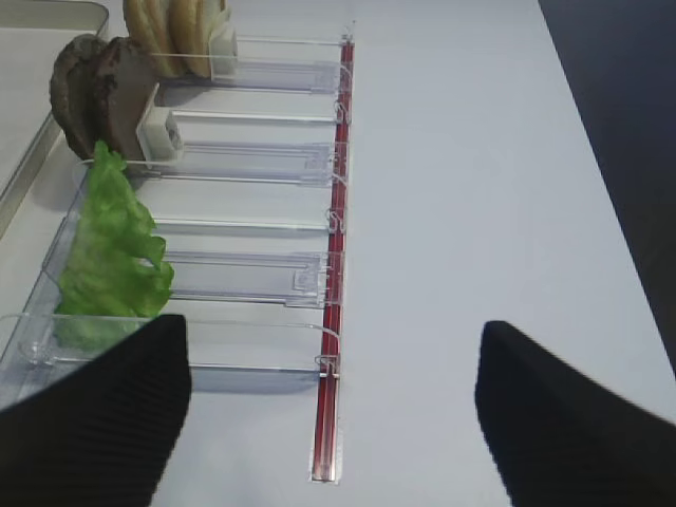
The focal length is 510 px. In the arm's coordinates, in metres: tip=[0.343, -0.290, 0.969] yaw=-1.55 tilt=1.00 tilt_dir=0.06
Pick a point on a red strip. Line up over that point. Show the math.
Red strip: pixel (324, 430)
Where the gripper would land: (354, 488)
Offset right in the picture ≈ -0.016 m
Offset up in the picture ≈ 0.029 m
Picture right, in the arm's axes = (cos(yaw), sin(yaw)) = (cos(-1.55), sin(-1.55)) = (0.021, -1.000)
Picture up, in the arm's axes = (-sin(yaw), cos(yaw)) = (1.000, 0.021)
Move = offset right × picture right + offset up × picture up = -0.016 × (0.021, -1.000) + 0.029 × (1.000, 0.021) = (0.029, 0.017) m
Target = tip + move = (0.343, -0.290) + (0.029, 0.017) = (0.372, -0.273) m
Distance to move = √(0.029² + 0.017²) = 0.034 m
Lined up before the move (within 0.02 m)? 0.034 ≥ 0.02, so no
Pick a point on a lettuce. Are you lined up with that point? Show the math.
Lettuce: pixel (116, 275)
Where the gripper would land: (354, 488)
Offset right in the picture ≈ -0.125 m
Offset up in the picture ≈ 0.095 m
Picture right, in the arm's axes = (cos(yaw), sin(yaw)) = (cos(-1.55), sin(-1.55)) = (0.021, -1.000)
Picture up, in the arm's axes = (-sin(yaw), cos(yaw)) = (1.000, 0.021)
Move = offset right × picture right + offset up × picture up = -0.125 × (0.021, -1.000) + 0.095 × (1.000, 0.021) = (0.092, 0.127) m
Target = tip + move = (0.343, -0.290) + (0.092, 0.127) = (0.435, -0.163) m
Distance to move = √(0.092² + 0.127²) = 0.157 m
Lined up (within 0.02 m)? 0.157 ≥ 0.02, so no
